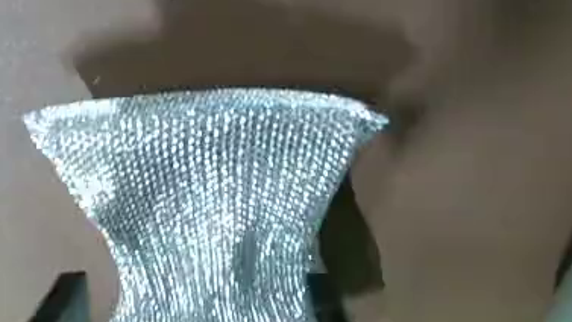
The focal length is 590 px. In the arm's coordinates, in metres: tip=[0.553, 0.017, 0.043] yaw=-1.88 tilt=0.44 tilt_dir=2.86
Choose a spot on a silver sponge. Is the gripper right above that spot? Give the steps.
Silver sponge: at (217, 224)
Where the gripper would land: (202, 248)
Error right in the image ≈ 0.005 m
Error up in the image ≈ 0.009 m
Image right, in the arm's axes = (cos(yaw), sin(yaw)) = (cos(-1.88), sin(-1.88)) = (-0.304, -0.953)
Image up, in the arm's axes = (-sin(yaw), cos(yaw)) = (0.953, -0.304)
Move = error right × image right + error up × image up = 0.005 × (-0.304, -0.953) + 0.009 × (0.953, -0.304) = (0.007, -0.008) m
New position = tip + move = (0.553, 0.017) + (0.007, -0.008) = (0.560, 0.009) m
Distance to move = √(0.007² + (-0.008)²) = 0.011 m
Lined up (within 0.02 m)? 0.011 < 0.02, so yes
